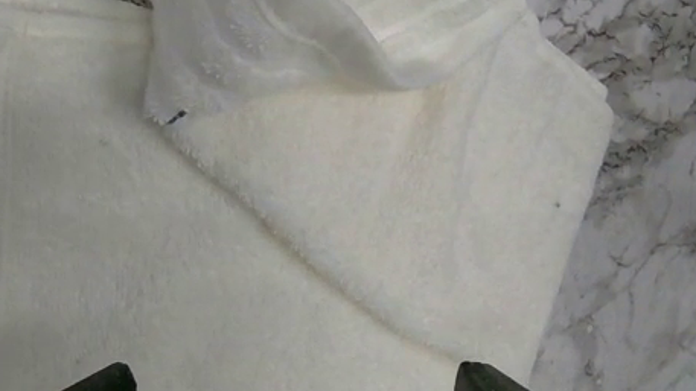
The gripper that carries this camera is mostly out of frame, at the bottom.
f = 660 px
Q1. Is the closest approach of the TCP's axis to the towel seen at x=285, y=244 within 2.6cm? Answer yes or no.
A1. No.

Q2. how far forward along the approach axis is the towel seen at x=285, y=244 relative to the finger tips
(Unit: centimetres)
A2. 9.8cm.

